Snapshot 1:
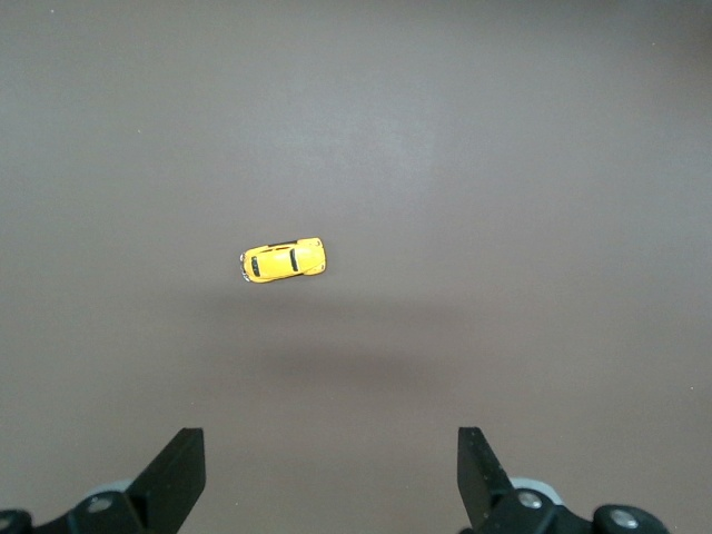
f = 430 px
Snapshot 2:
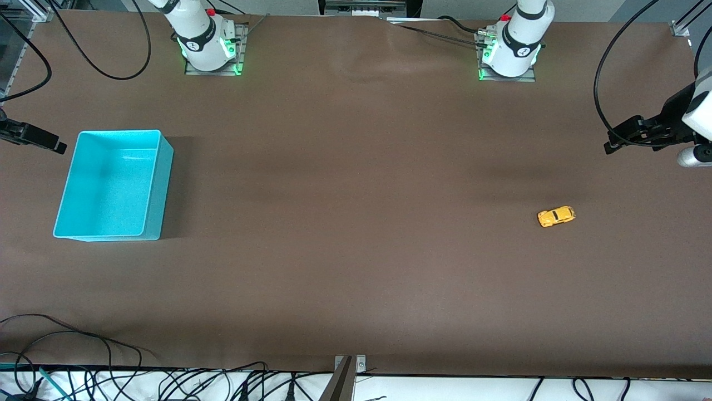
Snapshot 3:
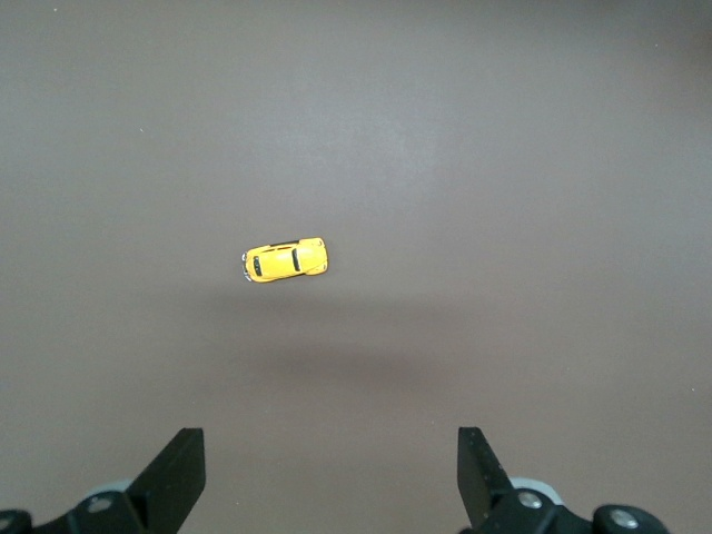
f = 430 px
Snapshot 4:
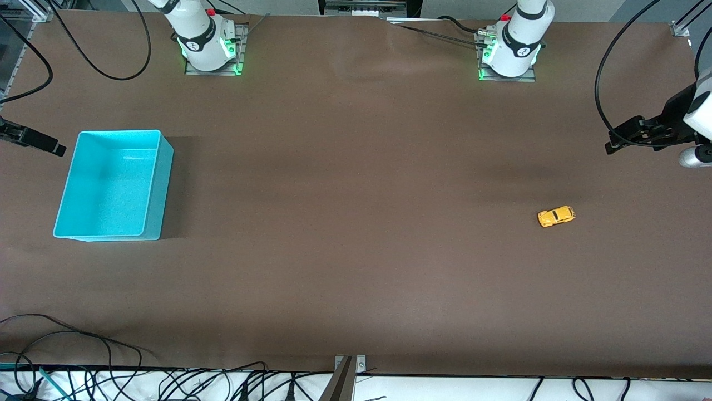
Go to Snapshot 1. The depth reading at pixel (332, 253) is 0.57 metres.
